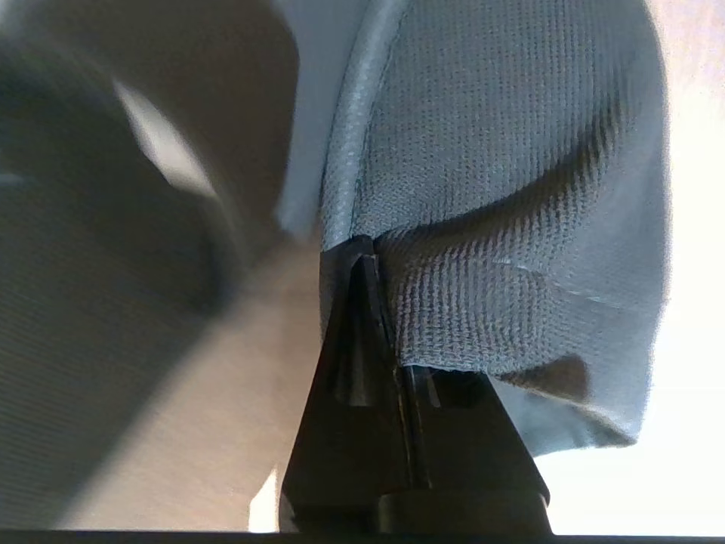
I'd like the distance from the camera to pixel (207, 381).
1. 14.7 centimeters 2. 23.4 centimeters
1
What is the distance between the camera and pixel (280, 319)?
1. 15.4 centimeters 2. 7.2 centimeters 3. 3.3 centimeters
1
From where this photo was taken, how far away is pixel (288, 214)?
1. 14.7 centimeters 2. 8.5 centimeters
1
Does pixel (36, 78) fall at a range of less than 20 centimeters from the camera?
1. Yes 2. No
1
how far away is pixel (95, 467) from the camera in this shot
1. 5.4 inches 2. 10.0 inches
1
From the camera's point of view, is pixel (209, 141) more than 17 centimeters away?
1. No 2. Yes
1
